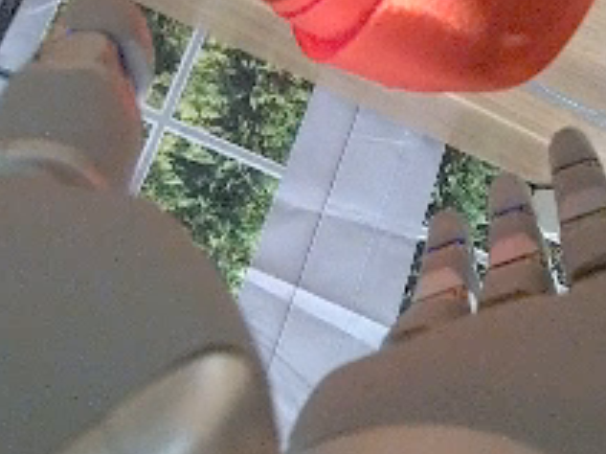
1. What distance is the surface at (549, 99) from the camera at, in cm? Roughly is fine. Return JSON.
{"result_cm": 38}
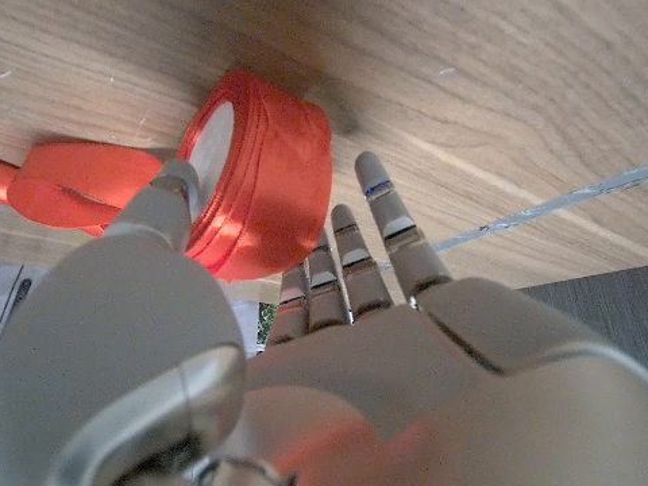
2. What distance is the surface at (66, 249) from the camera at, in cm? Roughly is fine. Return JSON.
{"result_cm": 36}
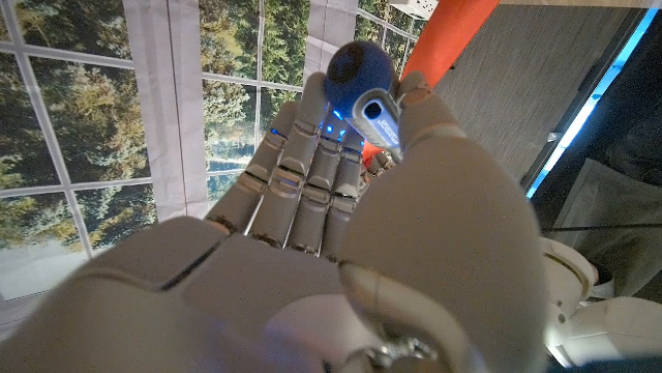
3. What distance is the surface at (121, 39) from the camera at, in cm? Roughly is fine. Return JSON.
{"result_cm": 36}
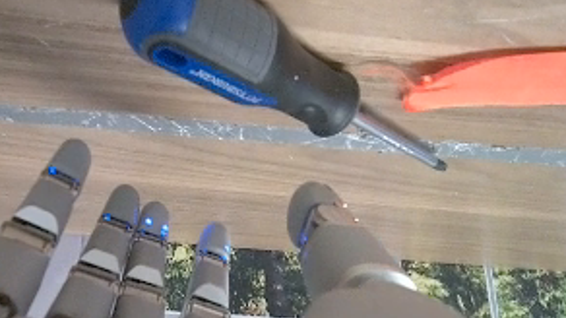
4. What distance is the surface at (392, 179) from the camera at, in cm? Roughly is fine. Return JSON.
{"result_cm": 33}
